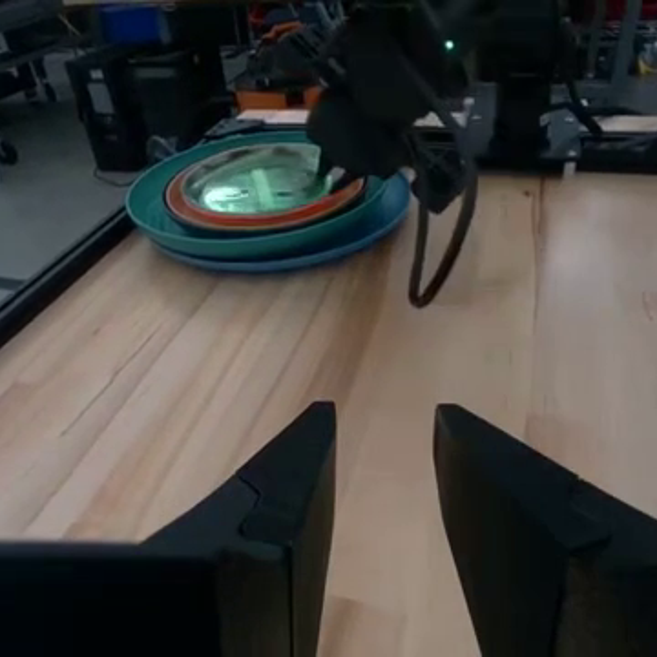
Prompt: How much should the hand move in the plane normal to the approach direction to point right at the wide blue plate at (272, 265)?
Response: To line the gripper up with the wide blue plate at (272, 265) in its own frame, it should move 6.6 centimeters to the left and 5.7 centimeters down.

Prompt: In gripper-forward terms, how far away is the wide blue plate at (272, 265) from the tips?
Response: The wide blue plate at (272, 265) is 37.8 centimeters ahead.

